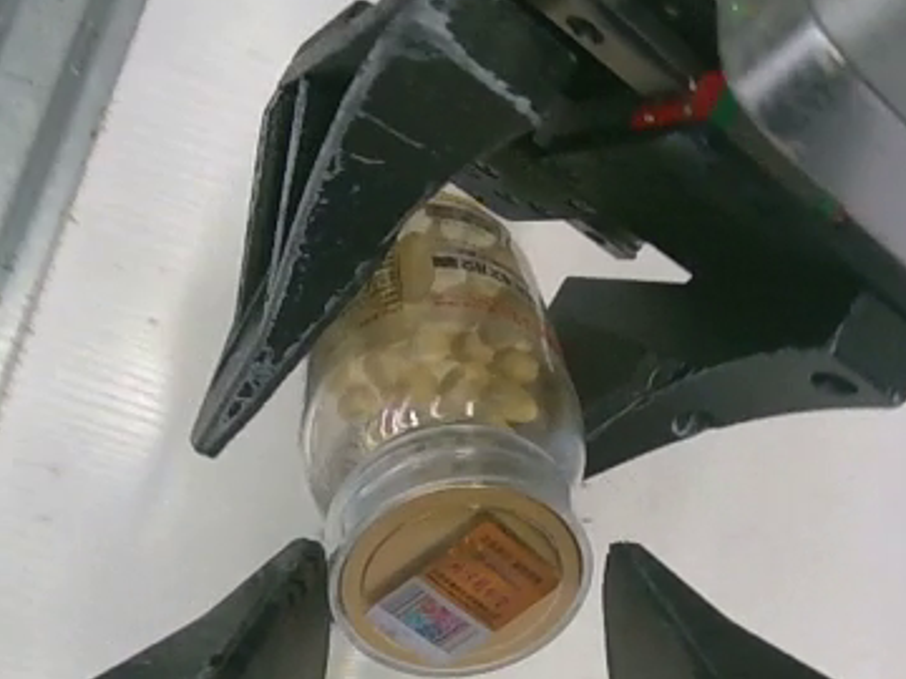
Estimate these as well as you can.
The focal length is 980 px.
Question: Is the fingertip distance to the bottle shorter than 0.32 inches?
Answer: Nope

